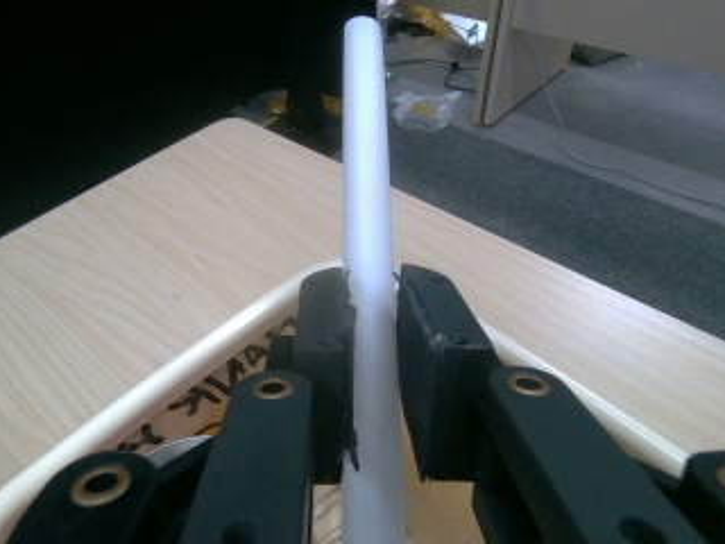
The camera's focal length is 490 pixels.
Operator: Compare the depth of the spot at (x=55, y=320) and the white straw located at (x=368, y=171); which is closer to the camera? Return JSON.
Robot: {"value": "white straw located at (x=368, y=171)"}
Operator: Compare the depth of the spot at (x=476, y=162) and the spot at (x=295, y=384); which is closer to the camera? Return JSON.
Robot: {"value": "spot at (x=295, y=384)"}
Operator: Compare the depth of the spot at (x=499, y=463) and the spot at (x=322, y=132); which is closer to the camera? Return JSON.
Robot: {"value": "spot at (x=499, y=463)"}
Operator: Compare the depth of the spot at (x=615, y=35) and the spot at (x=497, y=150); which is closer to the camera? Return JSON.
Robot: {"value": "spot at (x=615, y=35)"}
Operator: Distance of the spot at (x=497, y=150) relative to the white straw located at (x=368, y=171)? Give it in m. Return JSON.
Robot: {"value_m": 1.553}
